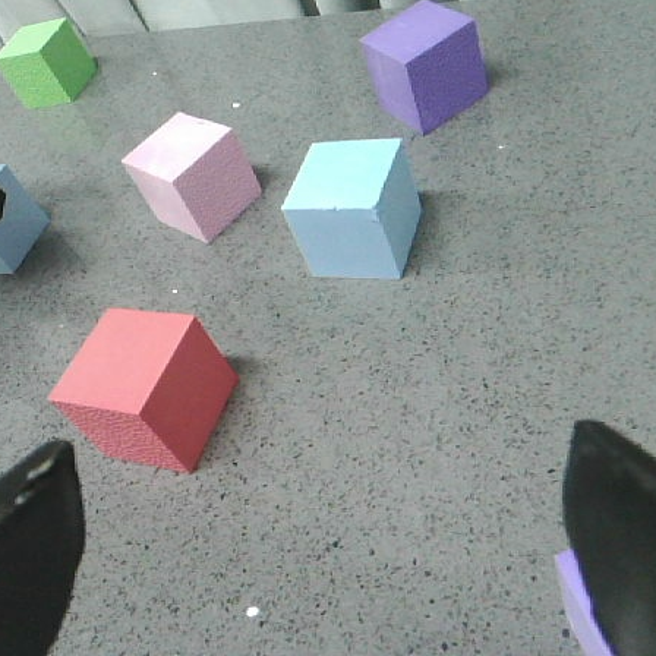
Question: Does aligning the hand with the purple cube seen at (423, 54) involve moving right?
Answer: yes

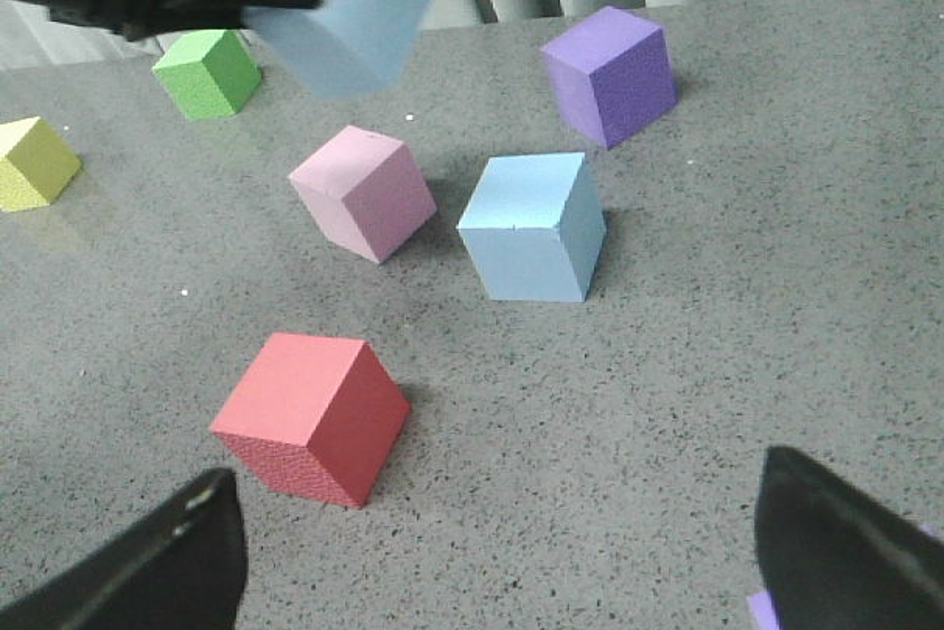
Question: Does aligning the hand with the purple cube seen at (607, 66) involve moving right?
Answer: yes

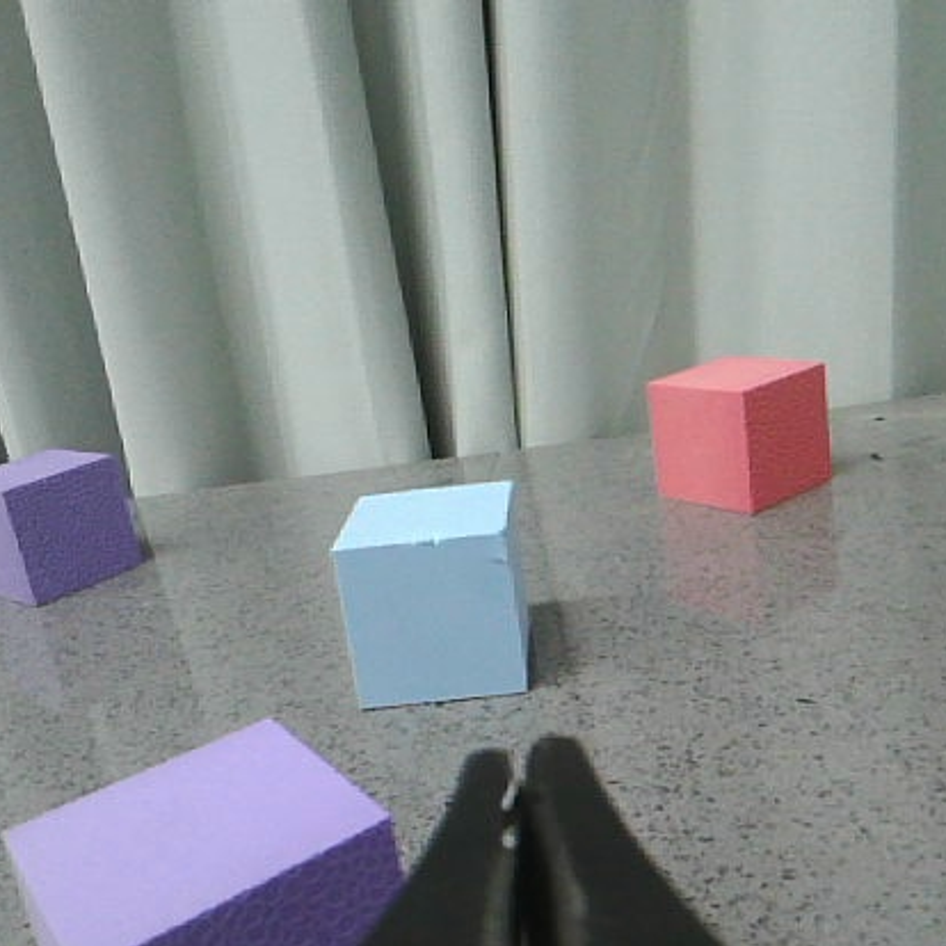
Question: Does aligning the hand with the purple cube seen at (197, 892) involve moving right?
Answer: no

